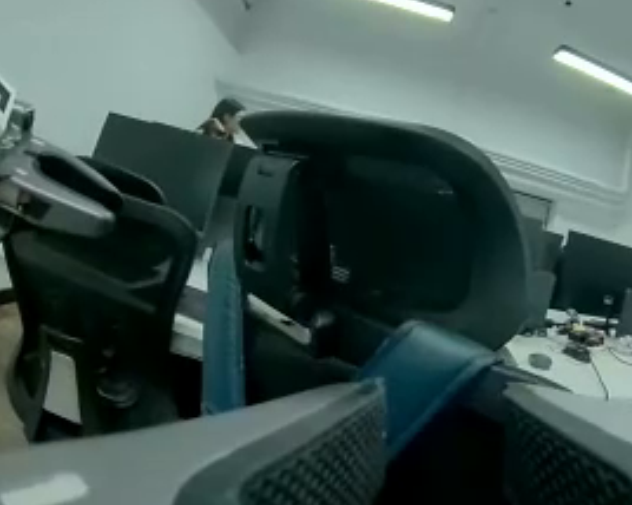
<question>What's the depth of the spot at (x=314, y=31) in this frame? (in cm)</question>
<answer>Roughly 358.4 cm</answer>
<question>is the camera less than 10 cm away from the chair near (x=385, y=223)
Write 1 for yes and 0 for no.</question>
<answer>0</answer>
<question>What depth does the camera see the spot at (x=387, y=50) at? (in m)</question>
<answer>Roughly 3.406 m</answer>
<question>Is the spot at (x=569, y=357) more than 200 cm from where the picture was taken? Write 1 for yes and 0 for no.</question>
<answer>0</answer>
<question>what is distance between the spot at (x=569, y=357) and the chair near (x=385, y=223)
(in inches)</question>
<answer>Roughly 42.1 in</answer>
